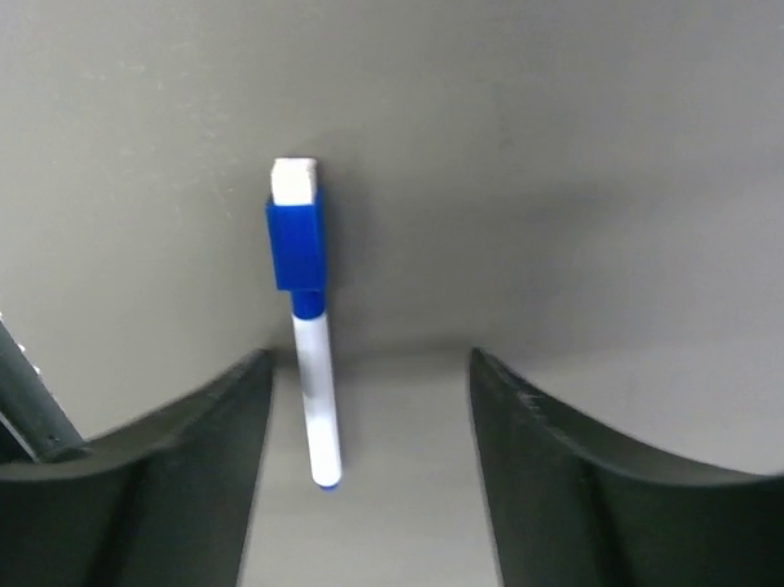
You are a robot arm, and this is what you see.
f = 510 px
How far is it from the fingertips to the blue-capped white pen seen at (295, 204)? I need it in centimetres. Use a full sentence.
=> The gap from the gripper tips to the blue-capped white pen seen at (295, 204) is around 5.6 centimetres.
